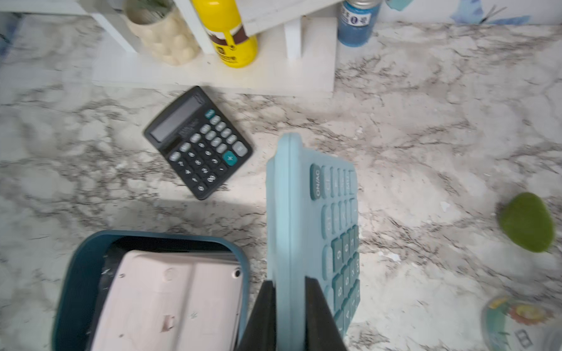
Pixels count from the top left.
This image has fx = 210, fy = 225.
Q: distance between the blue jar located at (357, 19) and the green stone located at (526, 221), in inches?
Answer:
approx. 14.3 in
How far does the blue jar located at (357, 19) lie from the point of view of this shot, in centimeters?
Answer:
approx. 33.4 cm
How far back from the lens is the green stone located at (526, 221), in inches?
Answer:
approx. 10.9 in
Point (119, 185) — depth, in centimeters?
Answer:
approx. 37.4 cm
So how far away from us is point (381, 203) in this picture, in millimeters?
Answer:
approx. 324 mm
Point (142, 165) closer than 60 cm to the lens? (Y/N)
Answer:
Y
